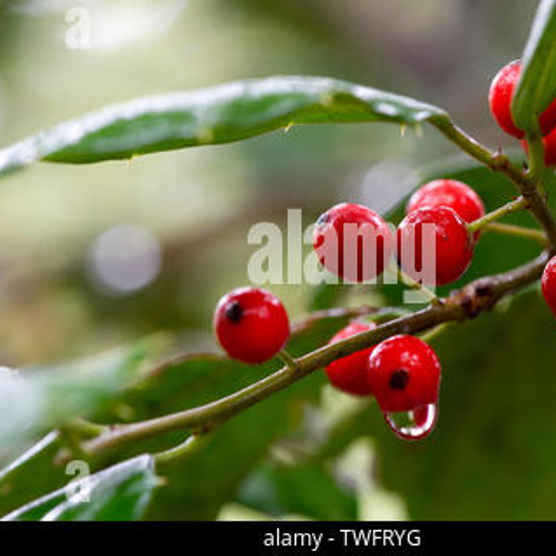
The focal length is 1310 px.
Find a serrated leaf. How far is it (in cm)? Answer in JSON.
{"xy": [98, 495], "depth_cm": 13.5}
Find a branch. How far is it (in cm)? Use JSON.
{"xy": [401, 325], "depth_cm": 13.6}
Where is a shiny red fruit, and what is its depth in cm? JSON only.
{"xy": [434, 246], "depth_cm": 13.3}
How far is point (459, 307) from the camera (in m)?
0.140
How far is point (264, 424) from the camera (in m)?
0.175
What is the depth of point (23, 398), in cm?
11.3
